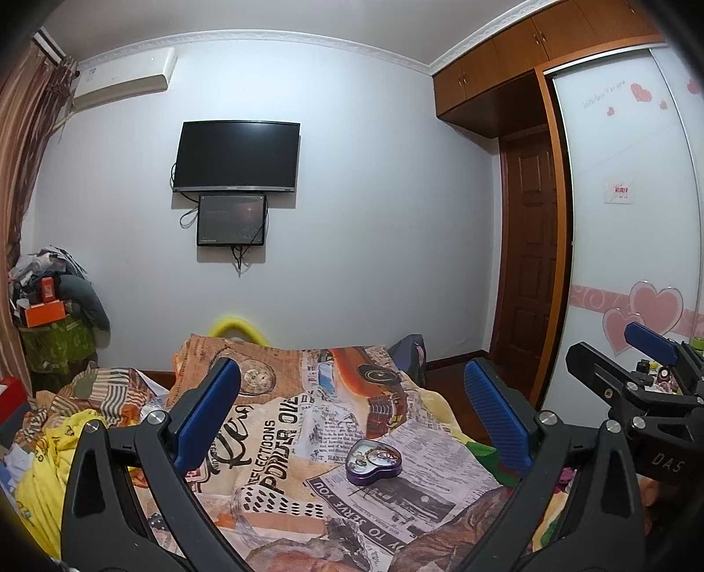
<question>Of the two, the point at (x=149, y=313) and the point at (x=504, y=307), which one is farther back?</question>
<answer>The point at (x=504, y=307)</answer>
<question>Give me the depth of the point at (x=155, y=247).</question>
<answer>126cm</answer>
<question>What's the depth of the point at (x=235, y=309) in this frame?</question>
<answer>148cm</answer>
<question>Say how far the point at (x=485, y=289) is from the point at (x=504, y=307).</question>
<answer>24cm</answer>
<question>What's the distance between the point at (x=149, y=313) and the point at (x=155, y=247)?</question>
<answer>40cm</answer>
